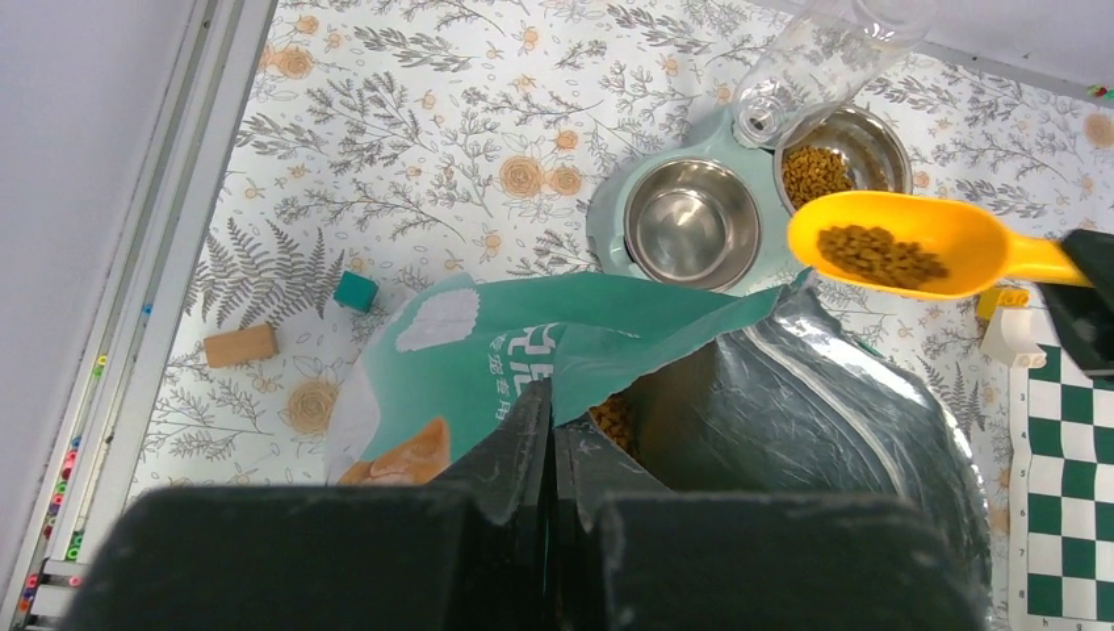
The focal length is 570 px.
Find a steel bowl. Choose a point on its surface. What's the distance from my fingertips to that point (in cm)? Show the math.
Where the fingertips would meet: pixel (551, 392), depth ~ 14.9 cm
Steel bowl: pixel (694, 230), depth ~ 50.8 cm
Forward = object depth - fingertip depth = 50.8 - 14.9 = 35.9 cm
Right of the fingertips ~ 12.3 cm
Down from the fingertips ~ -10.0 cm
Straight-line distance = sqrt(forward**2 + right**2 + down**2) = sqrt(35.9**2 + 12.3**2 + (-10.0)**2) = 39.2 cm
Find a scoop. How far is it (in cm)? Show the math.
Pixel: (984, 253)
Opposite edges: (789, 231), (1074, 266)
Apparent span = sqrt((1074 - 789)**2 + (266 - 231)**2) = 287 px
Physical span ~ 15.6 cm
Distance = focal length * physical span / apparent span = 570 * 15.6 / 287 = 31.0 cm
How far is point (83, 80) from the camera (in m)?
0.42
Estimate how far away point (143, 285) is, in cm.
46.5
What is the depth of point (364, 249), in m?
0.48
